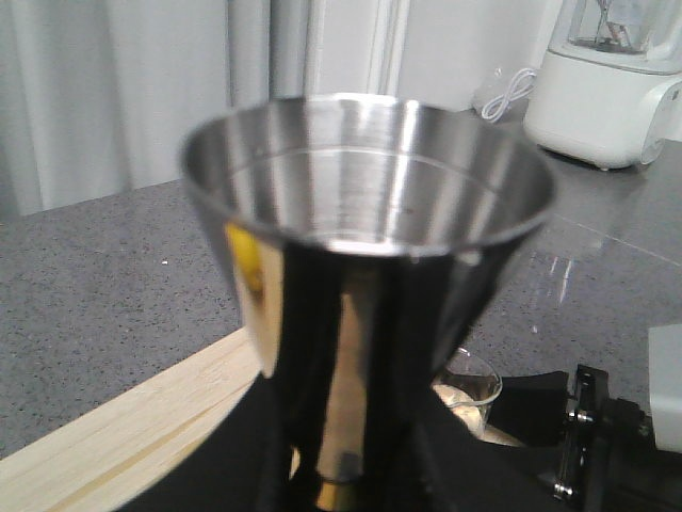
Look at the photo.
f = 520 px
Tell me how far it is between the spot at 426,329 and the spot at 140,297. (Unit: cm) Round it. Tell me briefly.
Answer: Roughly 44 centimetres in a straight line.
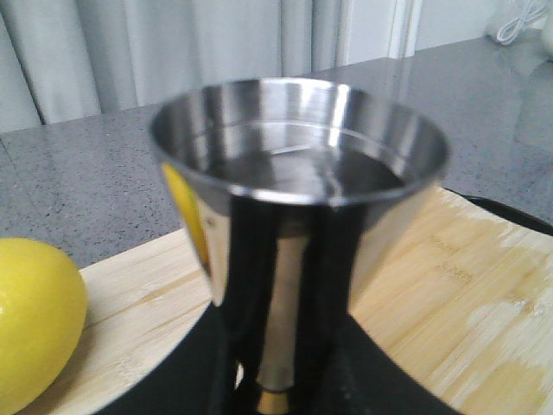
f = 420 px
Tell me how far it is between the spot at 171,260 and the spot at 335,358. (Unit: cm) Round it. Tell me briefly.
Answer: Roughly 21 centimetres in a straight line.
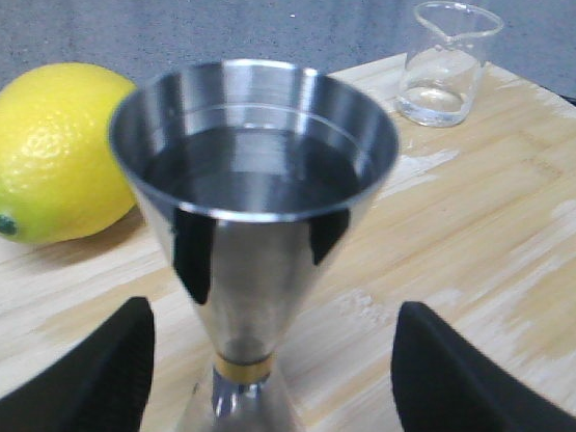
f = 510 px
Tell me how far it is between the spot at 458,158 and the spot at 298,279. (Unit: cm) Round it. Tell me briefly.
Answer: Roughly 23 centimetres in a straight line.
